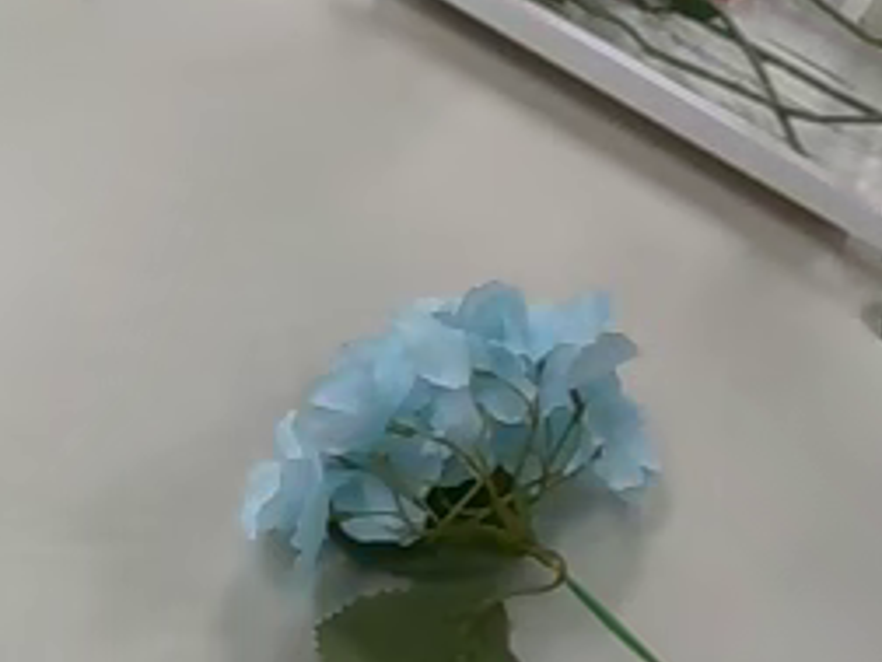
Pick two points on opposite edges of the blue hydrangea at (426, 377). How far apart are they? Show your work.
Actual size ≈ 7.4 cm
Endpoints: (410, 305), (454, 500)
Size in pixels = √((454 − 410)² + (500 − 305)²) = 200 px
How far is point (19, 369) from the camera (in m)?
0.505
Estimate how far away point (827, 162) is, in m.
0.805
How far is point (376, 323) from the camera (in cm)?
58.7
